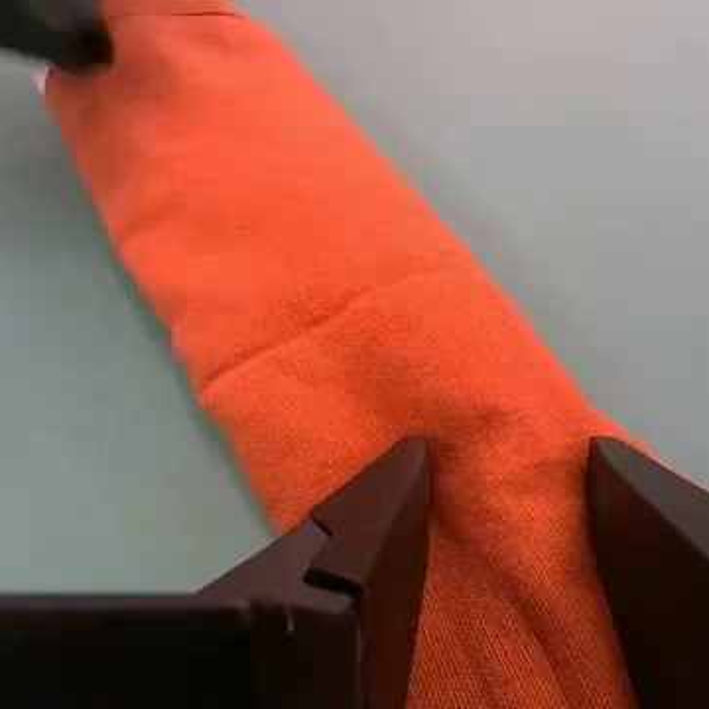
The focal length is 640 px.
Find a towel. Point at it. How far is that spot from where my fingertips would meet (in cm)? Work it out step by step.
Where the fingertips would meet: at (506, 466), depth ≈ 10.9 cm
Towel: at (343, 314), depth ≈ 13.1 cm
Forward = object depth − fingertip depth = 13.1 − 10.9 = 2.2 cm
Right of the fingertips ≈ -3.1 cm
Down from the fingertips ≈ -2.7 cm
Total distance = √(forward² + right² + down²) = √(2.2² + (-3.1)² + (-2.7)²) = 4.7 cm
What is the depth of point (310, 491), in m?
0.120
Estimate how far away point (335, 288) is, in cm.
13.4
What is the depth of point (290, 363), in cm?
13.0
